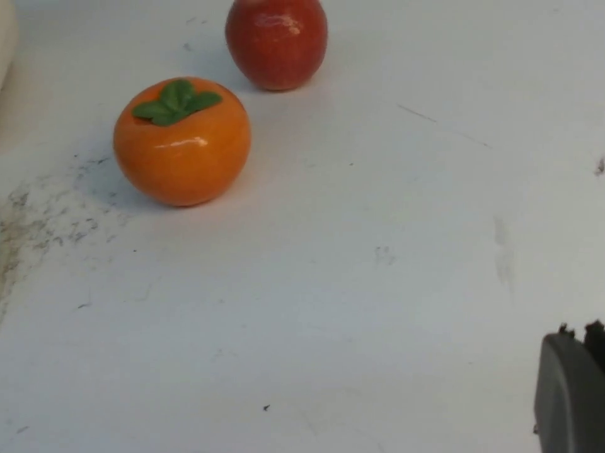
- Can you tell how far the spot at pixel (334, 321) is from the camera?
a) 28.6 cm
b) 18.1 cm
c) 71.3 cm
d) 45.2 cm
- a
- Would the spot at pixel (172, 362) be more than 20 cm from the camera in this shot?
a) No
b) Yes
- b
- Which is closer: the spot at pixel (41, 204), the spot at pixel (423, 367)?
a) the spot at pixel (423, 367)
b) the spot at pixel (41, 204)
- a
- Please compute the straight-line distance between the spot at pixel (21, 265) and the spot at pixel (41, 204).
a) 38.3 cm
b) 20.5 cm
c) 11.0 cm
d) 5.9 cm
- d
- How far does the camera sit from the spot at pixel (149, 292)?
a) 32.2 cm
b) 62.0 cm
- a
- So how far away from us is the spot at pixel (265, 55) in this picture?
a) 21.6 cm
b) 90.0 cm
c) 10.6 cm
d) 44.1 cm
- d
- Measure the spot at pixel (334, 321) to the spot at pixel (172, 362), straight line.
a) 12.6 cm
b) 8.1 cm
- b
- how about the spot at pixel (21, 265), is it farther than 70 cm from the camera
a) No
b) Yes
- a
